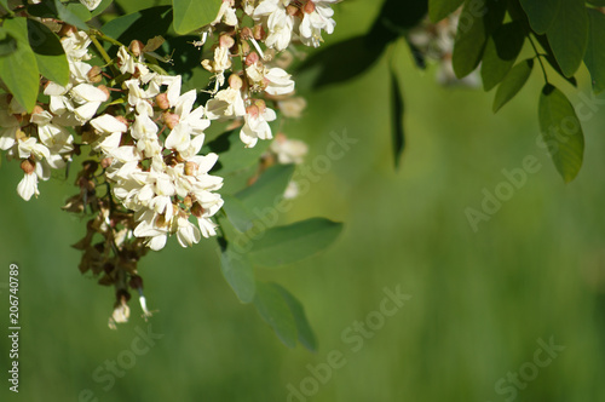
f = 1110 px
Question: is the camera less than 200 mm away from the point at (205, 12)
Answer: no

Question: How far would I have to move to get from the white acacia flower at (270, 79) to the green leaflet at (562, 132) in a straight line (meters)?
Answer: 0.136 m

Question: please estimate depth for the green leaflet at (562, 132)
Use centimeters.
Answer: 47.9 cm

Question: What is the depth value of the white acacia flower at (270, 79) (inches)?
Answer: 16.8 in

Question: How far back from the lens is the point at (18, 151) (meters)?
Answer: 0.424 m

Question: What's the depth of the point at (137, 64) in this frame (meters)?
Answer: 0.411 m

